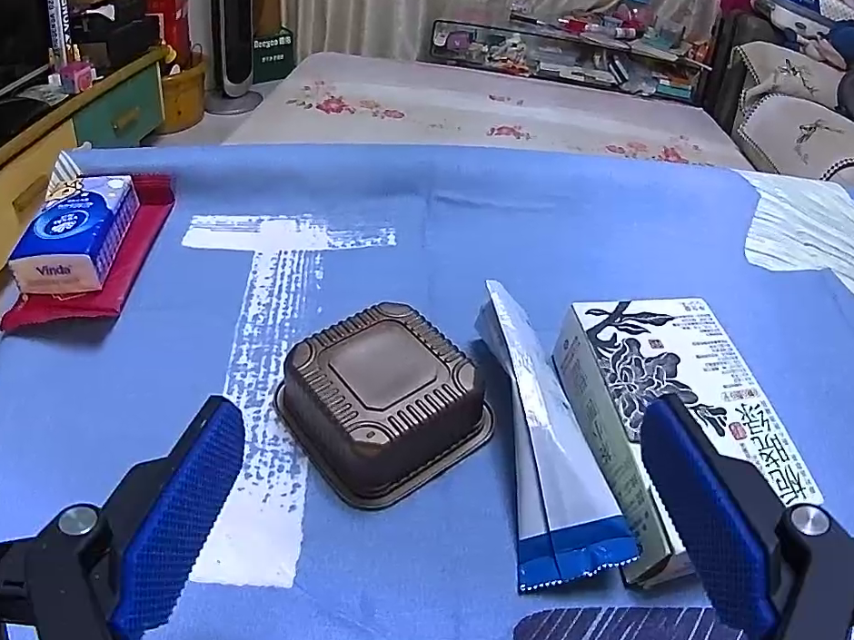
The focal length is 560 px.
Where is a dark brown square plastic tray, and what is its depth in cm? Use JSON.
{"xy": [377, 397], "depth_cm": 18.5}
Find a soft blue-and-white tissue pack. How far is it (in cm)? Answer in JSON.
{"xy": [64, 253], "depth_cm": 22.5}
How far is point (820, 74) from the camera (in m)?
1.70
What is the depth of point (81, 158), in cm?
30.5
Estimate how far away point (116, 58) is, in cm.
154.6
